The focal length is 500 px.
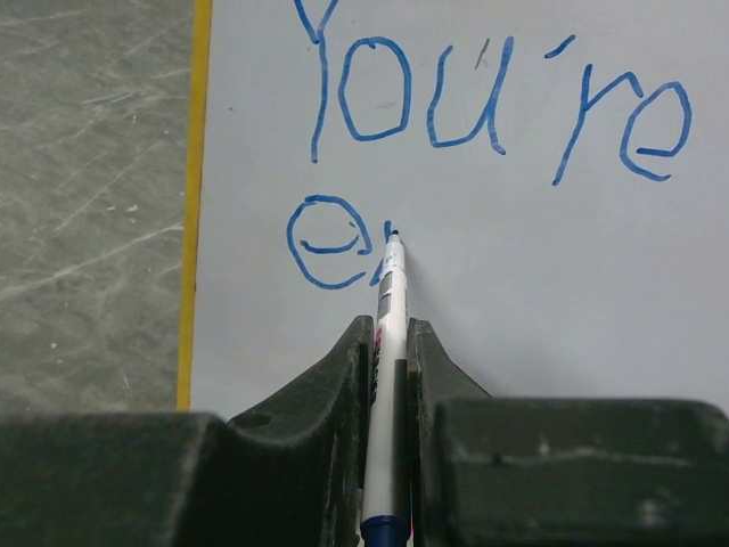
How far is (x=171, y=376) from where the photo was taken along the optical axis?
0.309 meters

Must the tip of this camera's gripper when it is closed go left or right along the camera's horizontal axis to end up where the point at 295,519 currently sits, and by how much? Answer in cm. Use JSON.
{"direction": "left", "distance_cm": 1.8}

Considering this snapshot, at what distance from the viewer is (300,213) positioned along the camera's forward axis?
21.2 cm

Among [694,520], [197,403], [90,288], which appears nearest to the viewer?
[694,520]

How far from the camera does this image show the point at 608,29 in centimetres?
16.8

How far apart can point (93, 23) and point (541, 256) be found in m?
0.429

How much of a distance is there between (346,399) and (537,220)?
0.458 ft

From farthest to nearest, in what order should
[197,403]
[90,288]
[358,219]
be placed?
1. [90,288]
2. [197,403]
3. [358,219]

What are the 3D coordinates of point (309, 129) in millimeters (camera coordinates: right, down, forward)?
(-21, -57, 197)

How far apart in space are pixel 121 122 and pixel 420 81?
293mm

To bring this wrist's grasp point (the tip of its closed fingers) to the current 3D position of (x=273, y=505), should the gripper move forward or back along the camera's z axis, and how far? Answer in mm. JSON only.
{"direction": "back", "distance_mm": 93}

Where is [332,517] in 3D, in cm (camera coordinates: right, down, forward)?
(-0.5, 3.7, 7.5)

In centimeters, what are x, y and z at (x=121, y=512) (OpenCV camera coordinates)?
(-1.5, 1.5, 3.3)

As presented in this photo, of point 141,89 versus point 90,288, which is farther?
point 141,89

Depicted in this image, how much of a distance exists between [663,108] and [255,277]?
0.181 meters

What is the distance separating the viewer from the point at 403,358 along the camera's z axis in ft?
0.438

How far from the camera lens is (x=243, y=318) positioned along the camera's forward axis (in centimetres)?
23.5

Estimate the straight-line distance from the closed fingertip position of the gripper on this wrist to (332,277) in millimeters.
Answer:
78

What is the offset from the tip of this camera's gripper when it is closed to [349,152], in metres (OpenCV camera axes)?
(-0.015, -0.066, 0.050)

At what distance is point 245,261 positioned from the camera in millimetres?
224

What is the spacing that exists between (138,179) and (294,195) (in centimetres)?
21.1

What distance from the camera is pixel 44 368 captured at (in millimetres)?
303

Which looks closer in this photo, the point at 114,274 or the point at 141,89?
the point at 114,274

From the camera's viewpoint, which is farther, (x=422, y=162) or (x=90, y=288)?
(x=90, y=288)

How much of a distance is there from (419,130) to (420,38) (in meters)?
0.033

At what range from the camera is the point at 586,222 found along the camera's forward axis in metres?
0.197

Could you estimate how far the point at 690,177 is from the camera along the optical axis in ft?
0.602
